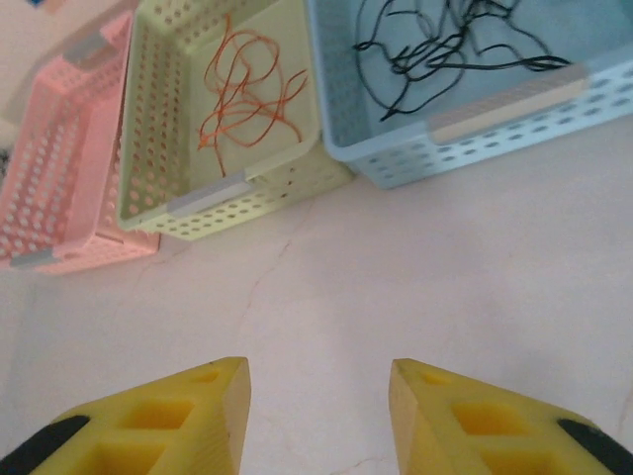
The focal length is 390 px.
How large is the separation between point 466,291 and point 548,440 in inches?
8.56

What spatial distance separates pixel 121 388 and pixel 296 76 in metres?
0.369

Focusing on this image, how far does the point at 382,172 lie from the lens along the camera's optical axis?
28.1 cm

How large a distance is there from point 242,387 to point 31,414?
0.520 meters

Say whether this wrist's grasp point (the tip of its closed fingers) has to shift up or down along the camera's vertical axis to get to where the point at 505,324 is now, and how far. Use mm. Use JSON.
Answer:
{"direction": "down", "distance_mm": 22}

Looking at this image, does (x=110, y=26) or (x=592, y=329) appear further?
(x=110, y=26)

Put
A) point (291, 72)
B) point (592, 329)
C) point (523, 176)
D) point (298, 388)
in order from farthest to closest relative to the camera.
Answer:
point (291, 72) → point (298, 388) → point (523, 176) → point (592, 329)

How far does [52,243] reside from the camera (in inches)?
20.15

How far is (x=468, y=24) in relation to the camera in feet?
1.040

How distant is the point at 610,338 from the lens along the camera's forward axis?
22.0 cm

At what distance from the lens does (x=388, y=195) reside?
314 mm

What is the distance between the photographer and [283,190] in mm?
325

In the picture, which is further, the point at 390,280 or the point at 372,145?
the point at 390,280

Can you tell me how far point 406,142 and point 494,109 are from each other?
49 mm

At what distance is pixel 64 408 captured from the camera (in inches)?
16.98

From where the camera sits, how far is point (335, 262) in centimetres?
31.9

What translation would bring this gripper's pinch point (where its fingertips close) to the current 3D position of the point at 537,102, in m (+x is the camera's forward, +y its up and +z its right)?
(0.111, 0.106, 0.118)

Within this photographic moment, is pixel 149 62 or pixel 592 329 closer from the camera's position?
pixel 592 329

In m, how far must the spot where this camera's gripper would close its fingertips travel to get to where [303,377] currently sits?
0.223

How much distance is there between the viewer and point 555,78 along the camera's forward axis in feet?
0.644

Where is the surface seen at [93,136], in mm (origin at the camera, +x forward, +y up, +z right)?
(571, 150, -328)

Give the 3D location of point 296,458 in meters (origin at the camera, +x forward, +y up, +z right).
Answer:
(0.288, -0.165, -0.014)

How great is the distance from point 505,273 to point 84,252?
1.276ft

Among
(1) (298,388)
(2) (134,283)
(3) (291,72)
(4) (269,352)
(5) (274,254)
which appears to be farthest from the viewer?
(2) (134,283)

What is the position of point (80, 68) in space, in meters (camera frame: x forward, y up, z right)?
(0.526, 0.231, -0.320)

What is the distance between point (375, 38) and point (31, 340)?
0.552 metres

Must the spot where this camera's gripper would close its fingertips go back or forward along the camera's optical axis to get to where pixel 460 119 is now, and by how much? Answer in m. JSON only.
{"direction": "forward", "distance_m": 0.120}
